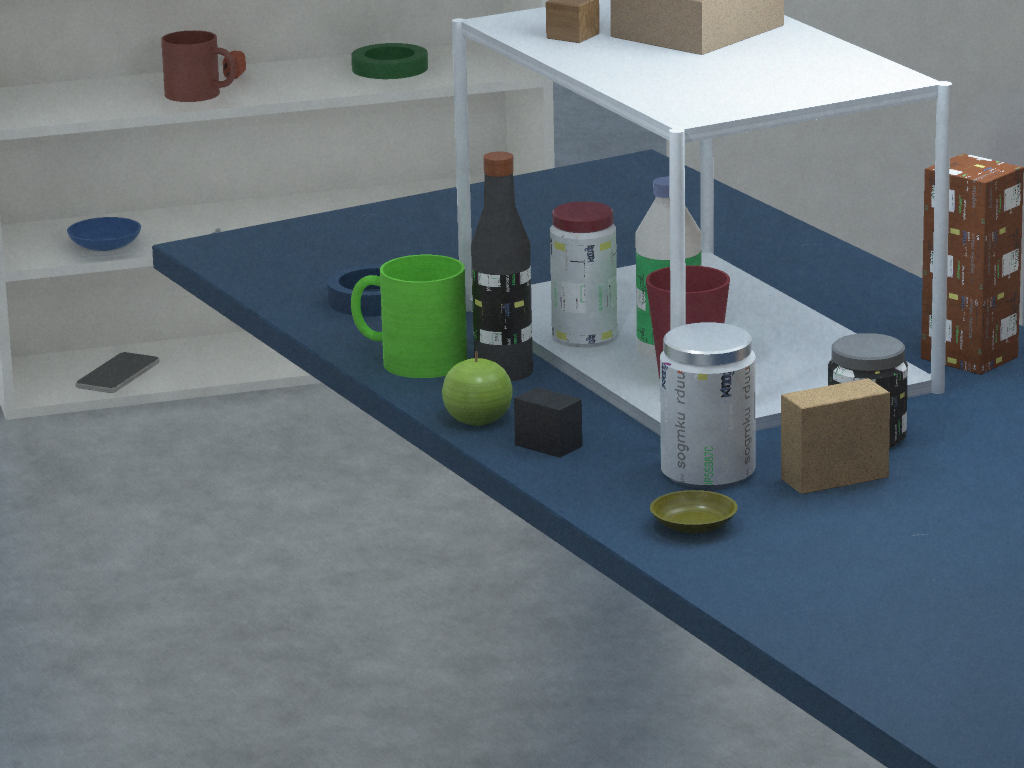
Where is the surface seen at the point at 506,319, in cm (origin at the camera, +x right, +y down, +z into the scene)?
(-0.6, -6.5, 357.5)

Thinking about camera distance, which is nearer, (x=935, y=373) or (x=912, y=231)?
(x=935, y=373)

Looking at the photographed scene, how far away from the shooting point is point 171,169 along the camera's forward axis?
5.40m

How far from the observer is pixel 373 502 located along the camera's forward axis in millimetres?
4910

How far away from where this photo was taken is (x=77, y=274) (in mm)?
5421

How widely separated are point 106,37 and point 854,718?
2701mm

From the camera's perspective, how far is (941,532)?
3218mm

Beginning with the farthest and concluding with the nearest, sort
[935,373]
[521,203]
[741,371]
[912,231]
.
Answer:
[912,231], [521,203], [935,373], [741,371]

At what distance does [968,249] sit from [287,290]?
30.55 inches

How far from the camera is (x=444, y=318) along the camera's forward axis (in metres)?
3.60

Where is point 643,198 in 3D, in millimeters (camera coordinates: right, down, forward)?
(154, -218, 4150)

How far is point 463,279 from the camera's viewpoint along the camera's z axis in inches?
142.18

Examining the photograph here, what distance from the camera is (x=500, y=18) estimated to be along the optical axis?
369.4 cm

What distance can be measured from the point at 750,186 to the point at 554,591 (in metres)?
0.70

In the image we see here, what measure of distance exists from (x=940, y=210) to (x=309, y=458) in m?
1.77

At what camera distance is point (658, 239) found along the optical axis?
11.698ft

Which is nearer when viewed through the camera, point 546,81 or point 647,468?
point 647,468
